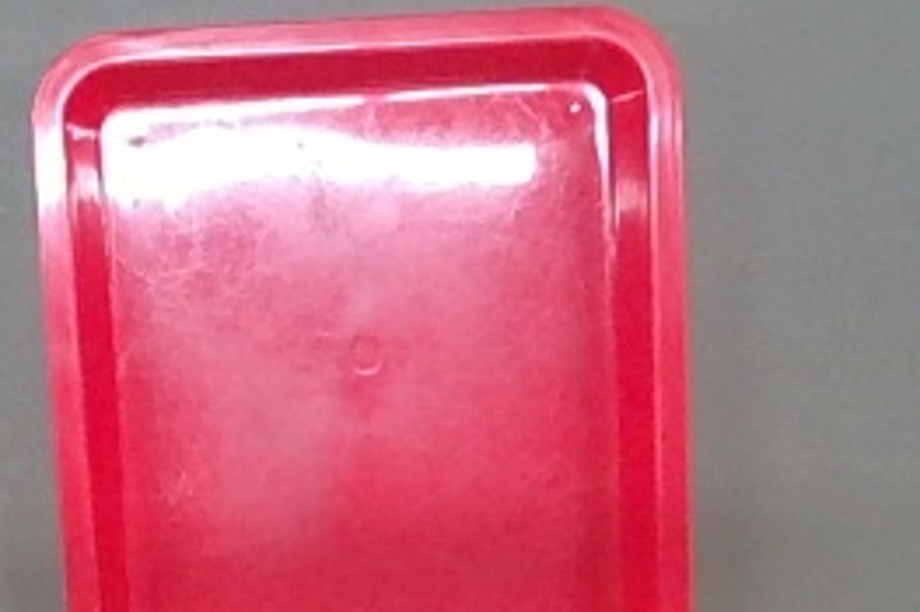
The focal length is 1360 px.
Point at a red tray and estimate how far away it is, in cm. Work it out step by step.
Position in the image: (369, 410)
Endpoints: (52, 430), (692, 398)
Span in pixels = √((692 − 52)² + (430 − 398)²) = 641 px
Actual span ≈ 26.8 cm
Distance from the camera = focal length × actual span / span in pixels = 1360 × 26.8 / 641 = 56.9 cm
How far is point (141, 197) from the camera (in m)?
0.579
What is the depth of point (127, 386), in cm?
58.9
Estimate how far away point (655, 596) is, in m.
0.578
